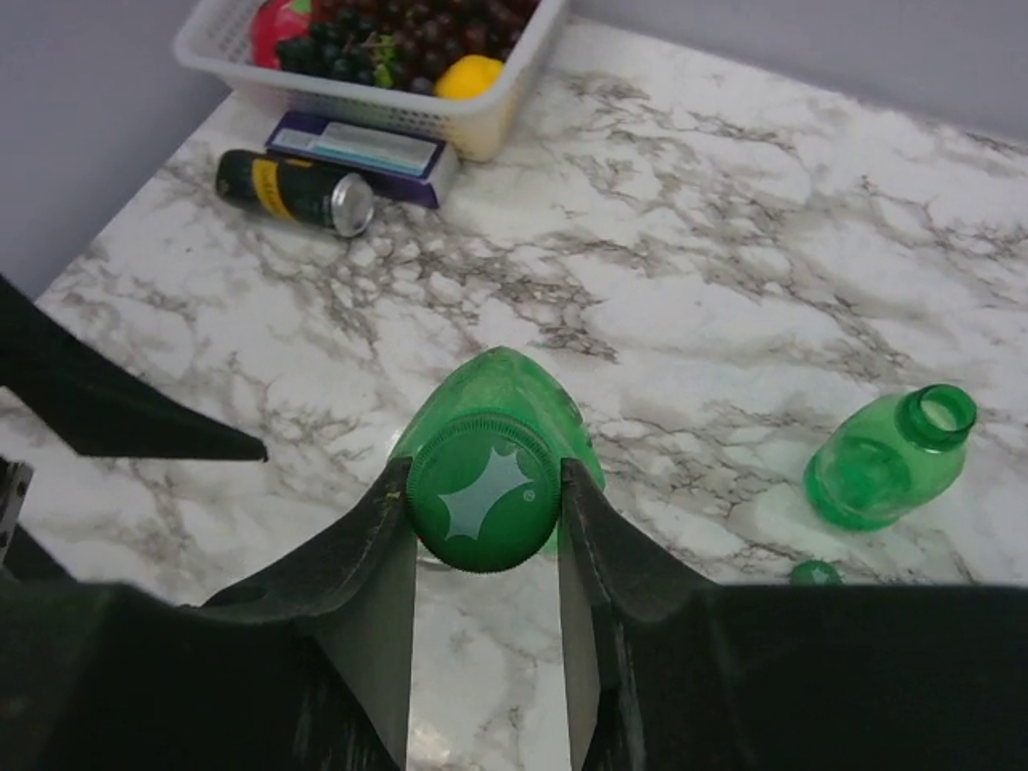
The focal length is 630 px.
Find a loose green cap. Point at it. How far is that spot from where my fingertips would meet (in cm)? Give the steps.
Where the fingertips would meet: pixel (492, 472), depth ≈ 14.9 cm
Loose green cap: pixel (815, 572), depth ≈ 39.9 cm
Forward = object depth - fingertip depth = 39.9 - 14.9 = 25.0 cm
Right of the fingertips ≈ 19.5 cm
Down from the fingertips ≈ 9.7 cm
Distance = √(forward² + right² + down²) = √(25.0² + 19.5² + 9.7²) = 33.2 cm
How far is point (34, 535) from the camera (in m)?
0.526
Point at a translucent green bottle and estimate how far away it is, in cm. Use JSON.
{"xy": [518, 391], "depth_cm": 16.1}
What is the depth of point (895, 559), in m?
0.404
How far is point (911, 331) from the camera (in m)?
0.462
